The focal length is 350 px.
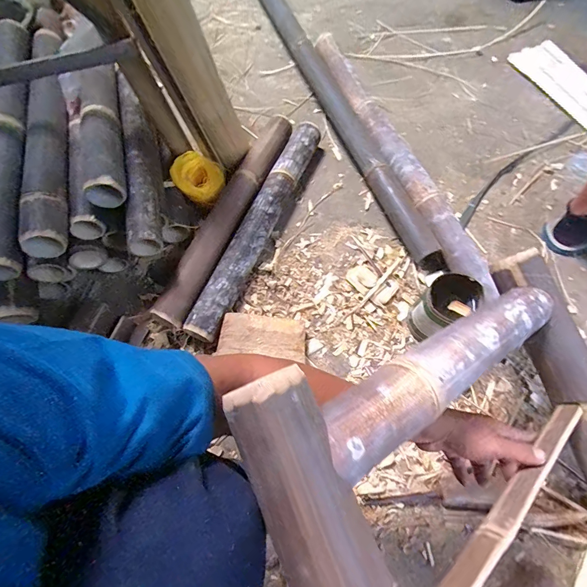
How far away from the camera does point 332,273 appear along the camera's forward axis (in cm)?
76.9

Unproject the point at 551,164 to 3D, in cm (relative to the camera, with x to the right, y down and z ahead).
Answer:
(63.4, -31.7, 85.0)

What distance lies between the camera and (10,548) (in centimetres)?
19.6

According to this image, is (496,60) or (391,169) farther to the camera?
(496,60)

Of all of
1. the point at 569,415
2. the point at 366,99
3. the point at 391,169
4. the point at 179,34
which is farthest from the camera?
the point at 366,99

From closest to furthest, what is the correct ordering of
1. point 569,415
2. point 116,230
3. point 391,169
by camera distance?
point 569,415 < point 116,230 < point 391,169

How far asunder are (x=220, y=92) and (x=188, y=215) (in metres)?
0.263

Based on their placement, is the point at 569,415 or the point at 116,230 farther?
the point at 116,230

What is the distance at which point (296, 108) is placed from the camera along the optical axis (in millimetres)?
986

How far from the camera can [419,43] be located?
1074mm

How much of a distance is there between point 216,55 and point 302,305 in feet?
2.818

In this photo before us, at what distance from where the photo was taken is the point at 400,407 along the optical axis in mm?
284

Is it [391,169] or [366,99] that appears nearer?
[391,169]

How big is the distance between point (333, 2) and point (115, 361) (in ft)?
4.743

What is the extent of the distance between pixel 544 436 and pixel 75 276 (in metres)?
0.865

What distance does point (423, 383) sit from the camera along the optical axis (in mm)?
305

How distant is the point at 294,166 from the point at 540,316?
0.587m

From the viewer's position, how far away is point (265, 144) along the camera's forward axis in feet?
2.789

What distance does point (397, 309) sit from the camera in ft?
2.364

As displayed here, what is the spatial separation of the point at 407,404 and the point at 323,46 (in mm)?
1072

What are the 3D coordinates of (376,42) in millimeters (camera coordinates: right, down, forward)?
(263, -793, 1090)

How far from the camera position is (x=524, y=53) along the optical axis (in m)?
1.007

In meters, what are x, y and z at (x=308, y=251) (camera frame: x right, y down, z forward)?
(0.034, -0.095, 0.794)
